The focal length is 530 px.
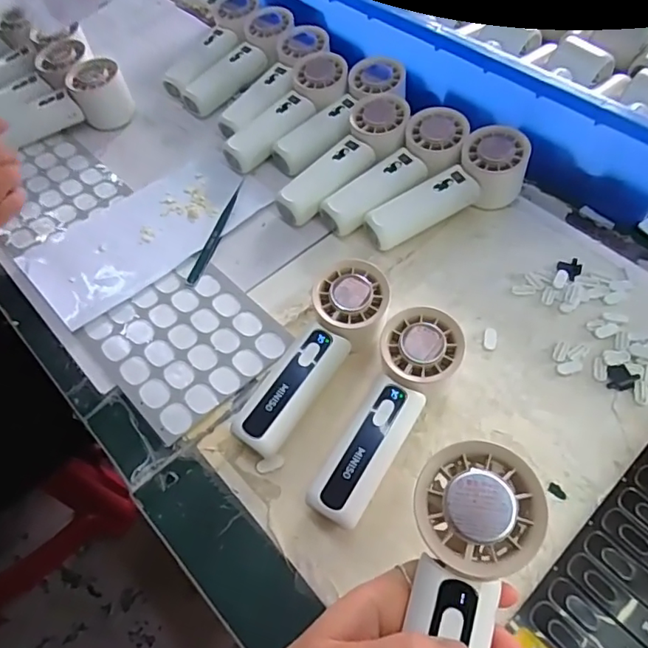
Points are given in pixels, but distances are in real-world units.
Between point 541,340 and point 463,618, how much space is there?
10.07 inches

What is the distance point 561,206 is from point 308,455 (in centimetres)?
35.2

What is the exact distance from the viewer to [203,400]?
412mm

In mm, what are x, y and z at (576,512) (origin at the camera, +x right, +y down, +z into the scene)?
(167, 124, 353)

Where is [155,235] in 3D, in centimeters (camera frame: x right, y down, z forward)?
(-16.4, -8.6, 51.8)

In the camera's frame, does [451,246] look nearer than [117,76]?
Yes

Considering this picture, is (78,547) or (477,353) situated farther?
(78,547)

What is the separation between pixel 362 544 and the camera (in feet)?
1.147

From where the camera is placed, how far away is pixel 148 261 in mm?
498

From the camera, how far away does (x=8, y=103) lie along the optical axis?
2.044 ft

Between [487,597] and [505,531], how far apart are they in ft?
0.099

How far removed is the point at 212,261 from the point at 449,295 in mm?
218

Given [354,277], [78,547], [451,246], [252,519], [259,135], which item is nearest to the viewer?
[252,519]

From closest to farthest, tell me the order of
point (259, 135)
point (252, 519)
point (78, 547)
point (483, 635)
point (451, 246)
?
point (483, 635)
point (252, 519)
point (451, 246)
point (259, 135)
point (78, 547)

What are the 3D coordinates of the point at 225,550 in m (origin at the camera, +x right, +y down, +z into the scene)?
(-0.065, 0.149, 0.353)

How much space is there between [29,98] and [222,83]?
0.225 metres

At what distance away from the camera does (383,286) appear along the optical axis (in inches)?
15.87

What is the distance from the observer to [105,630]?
0.984 metres

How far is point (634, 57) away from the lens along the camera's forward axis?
2.096ft

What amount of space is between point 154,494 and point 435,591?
21.7cm

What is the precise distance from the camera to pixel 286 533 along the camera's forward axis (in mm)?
355

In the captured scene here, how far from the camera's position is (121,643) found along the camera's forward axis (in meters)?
0.970

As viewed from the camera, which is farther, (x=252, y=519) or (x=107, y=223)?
(x=107, y=223)
